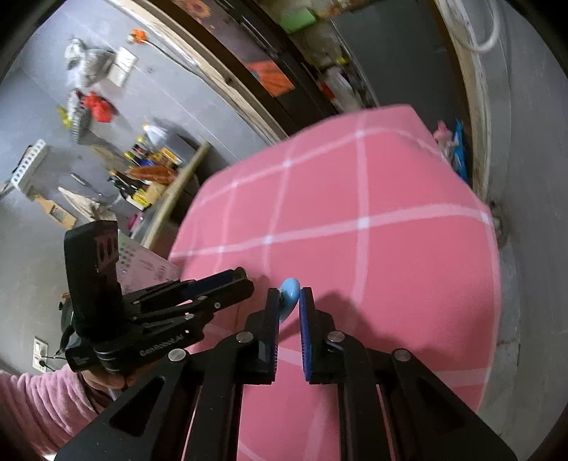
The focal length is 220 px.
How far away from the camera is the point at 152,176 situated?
70.2cm

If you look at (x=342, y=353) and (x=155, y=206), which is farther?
(x=155, y=206)

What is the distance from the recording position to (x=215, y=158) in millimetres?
830

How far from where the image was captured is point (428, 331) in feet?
0.284

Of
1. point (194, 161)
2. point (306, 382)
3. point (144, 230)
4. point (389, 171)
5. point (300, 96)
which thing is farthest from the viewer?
point (300, 96)

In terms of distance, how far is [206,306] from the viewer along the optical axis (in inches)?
5.79

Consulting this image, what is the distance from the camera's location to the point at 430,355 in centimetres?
7.9

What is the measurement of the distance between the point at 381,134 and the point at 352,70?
56.82 inches

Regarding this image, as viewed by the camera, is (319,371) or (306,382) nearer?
(319,371)

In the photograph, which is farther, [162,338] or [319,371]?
[162,338]

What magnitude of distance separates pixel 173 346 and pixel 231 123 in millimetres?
737

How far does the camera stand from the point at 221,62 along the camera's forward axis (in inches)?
19.84

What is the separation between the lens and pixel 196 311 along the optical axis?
0.457 feet

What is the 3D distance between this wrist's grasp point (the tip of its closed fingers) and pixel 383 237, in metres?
0.074

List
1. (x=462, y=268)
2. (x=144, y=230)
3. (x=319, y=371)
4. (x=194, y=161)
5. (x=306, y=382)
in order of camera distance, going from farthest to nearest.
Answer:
1. (x=144, y=230)
2. (x=194, y=161)
3. (x=306, y=382)
4. (x=462, y=268)
5. (x=319, y=371)

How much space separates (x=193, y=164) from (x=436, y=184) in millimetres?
759

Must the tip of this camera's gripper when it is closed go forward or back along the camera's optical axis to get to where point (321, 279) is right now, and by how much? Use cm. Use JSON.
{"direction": "forward", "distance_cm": 2.3}

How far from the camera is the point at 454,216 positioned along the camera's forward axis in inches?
4.12

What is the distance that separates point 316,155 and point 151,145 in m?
0.898

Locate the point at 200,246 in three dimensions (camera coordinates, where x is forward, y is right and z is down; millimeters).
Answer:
(327, -133, 11)

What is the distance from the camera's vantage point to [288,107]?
130.7 cm

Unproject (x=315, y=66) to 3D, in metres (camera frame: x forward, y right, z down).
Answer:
(1.327, 0.244, -1.376)

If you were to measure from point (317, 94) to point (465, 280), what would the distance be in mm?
1491

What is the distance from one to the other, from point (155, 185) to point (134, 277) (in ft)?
2.069

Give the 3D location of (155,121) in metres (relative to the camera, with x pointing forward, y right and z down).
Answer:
(0.676, -0.523, -0.475)

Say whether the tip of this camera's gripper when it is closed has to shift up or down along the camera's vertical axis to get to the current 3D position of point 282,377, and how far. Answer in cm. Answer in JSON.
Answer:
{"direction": "down", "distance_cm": 5.9}

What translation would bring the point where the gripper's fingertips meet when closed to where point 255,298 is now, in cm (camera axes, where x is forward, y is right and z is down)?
(6.5, -2.8, 1.8)
